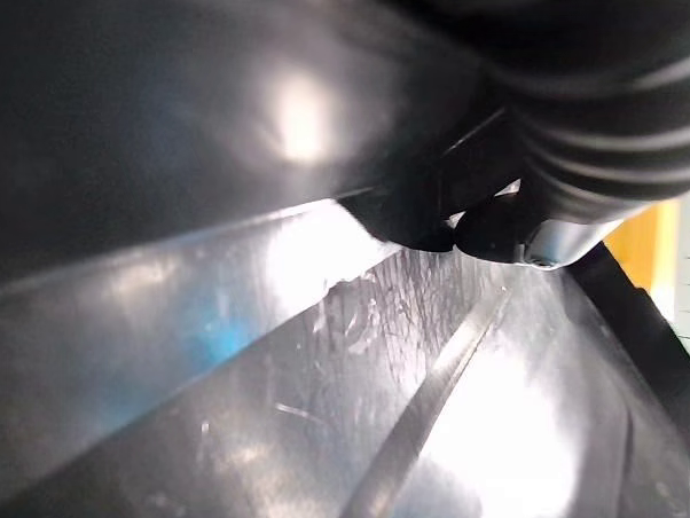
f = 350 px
The surface at (548,151) sits 54 millimetres from the camera.
The surface at (374,509) lies at roughly 70 millimetres from the camera.
Along the camera's viewing axis, the surface at (347,337) is 78 millimetres out.
The image puts the surface at (292,428) at a depth of 62 millimetres.
